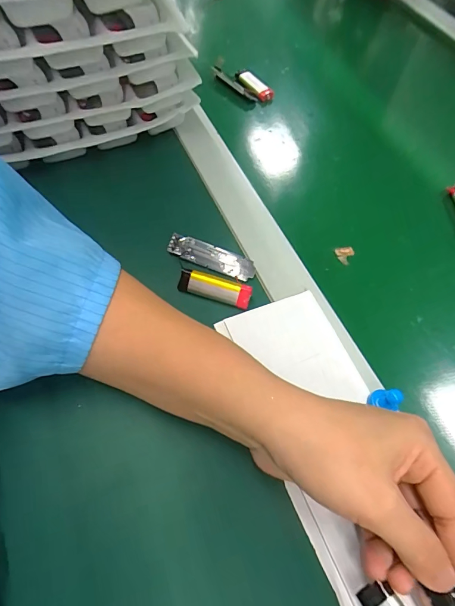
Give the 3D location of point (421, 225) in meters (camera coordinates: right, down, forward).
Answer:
(0.538, -0.213, 1.025)

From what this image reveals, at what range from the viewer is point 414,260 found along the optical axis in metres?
1.09

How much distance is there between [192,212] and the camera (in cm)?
49.8

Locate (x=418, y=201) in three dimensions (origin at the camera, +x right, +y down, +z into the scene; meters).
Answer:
(0.514, -0.273, 0.997)

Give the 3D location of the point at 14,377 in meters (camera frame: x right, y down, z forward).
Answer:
(-0.118, 0.041, 0.205)

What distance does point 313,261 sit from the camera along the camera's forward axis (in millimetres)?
1238

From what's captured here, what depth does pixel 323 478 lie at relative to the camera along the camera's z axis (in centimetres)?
16.3

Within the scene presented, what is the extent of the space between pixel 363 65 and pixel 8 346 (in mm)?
838

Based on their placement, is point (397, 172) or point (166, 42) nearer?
point (166, 42)

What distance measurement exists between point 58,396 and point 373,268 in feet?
3.61

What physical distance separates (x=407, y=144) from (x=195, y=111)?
2.398 ft

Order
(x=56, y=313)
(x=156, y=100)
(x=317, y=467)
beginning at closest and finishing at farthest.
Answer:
(x=317, y=467), (x=56, y=313), (x=156, y=100)

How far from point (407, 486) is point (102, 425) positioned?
0.583 ft

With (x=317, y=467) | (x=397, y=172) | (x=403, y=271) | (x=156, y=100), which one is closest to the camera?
(x=317, y=467)

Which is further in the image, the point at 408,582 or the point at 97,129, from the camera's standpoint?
the point at 97,129

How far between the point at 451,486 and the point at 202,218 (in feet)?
1.37

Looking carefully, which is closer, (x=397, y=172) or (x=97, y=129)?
(x=97, y=129)

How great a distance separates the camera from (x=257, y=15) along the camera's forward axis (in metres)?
0.84

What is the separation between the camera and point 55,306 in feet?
0.62

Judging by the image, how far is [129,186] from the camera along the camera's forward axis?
0.42 m

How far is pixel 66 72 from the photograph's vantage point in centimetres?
28.0

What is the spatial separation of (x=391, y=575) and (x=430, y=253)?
1053 mm

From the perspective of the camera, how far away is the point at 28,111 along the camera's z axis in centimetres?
29.5
